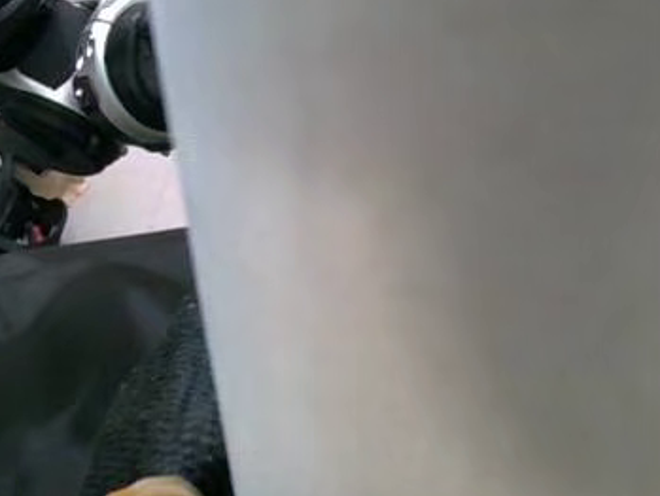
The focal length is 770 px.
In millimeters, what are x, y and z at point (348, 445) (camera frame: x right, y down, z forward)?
(1, 14, 57)

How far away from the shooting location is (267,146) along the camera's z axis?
4.9 centimetres

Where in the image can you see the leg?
(568, 156)

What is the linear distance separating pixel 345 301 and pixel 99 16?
313 mm

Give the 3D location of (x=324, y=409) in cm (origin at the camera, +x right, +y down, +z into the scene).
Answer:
(0.0, 1.2, 5.6)

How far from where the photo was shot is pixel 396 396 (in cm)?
5.3

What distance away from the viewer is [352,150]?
4.6cm

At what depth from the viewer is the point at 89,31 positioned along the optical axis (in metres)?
0.329

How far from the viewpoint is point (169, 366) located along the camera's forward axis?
0.074 meters

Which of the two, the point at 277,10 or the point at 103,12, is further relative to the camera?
the point at 103,12

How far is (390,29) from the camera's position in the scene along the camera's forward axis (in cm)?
4.1

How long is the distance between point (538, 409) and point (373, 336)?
0.039ft

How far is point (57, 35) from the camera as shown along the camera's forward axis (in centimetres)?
33.5

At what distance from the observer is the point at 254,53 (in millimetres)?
46

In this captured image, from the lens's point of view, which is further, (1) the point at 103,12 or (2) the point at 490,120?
(1) the point at 103,12

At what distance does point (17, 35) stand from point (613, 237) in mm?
329
